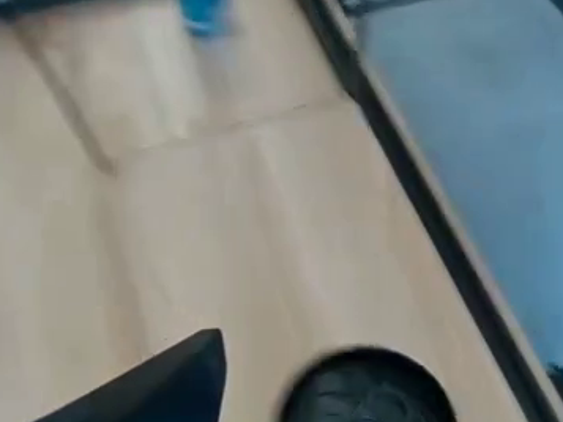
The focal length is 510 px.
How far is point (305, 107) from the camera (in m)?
0.480
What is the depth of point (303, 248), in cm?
36.0
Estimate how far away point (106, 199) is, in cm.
42.7
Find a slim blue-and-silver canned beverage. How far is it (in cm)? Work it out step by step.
Pixel: (197, 18)
Edges: (182, 11), (226, 11)
Apparent span = 226 - 182 = 44 px
Actual span: about 4.2 cm
Distance from the camera = focal length * actual span / apparent span = 510 * 4.2 / 44 = 48.7 cm
